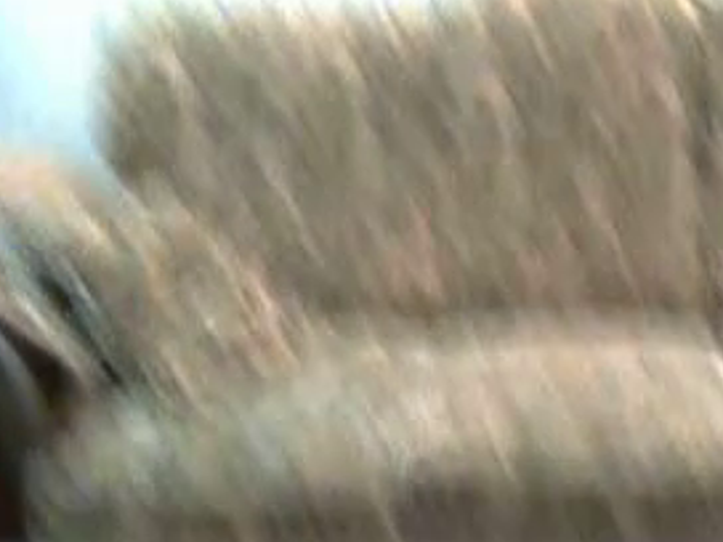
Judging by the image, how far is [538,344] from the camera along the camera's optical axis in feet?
4.704

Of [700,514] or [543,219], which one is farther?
[543,219]

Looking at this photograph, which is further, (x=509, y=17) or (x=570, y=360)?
(x=509, y=17)

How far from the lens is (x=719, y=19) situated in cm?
168.9

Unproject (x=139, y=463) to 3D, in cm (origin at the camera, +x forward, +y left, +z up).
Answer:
(138.7, 32.2, -22.0)

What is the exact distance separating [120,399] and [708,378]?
932mm

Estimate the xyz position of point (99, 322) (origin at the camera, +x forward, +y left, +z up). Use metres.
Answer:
(1.596, 0.426, -0.072)

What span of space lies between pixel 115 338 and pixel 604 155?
954 millimetres

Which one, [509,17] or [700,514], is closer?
[700,514]

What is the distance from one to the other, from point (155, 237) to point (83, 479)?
39.2cm

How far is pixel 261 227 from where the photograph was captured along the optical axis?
1936 millimetres

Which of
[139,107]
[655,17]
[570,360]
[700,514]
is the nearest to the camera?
[700,514]

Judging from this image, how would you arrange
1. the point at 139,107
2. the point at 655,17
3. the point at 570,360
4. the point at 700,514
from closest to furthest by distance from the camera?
the point at 700,514
the point at 570,360
the point at 655,17
the point at 139,107

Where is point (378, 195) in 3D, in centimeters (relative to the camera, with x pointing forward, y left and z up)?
(188.5, -4.4, 11.8)

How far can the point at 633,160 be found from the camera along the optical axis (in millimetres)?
1733

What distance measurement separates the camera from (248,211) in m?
1.945

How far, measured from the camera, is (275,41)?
6.370 ft

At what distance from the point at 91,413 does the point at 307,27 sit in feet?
2.539

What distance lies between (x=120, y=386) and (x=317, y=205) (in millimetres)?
545

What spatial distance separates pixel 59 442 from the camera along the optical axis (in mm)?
1457

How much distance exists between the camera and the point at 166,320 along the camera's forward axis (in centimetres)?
159.0

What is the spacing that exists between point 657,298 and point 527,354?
452mm

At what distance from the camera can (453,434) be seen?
48.80 inches
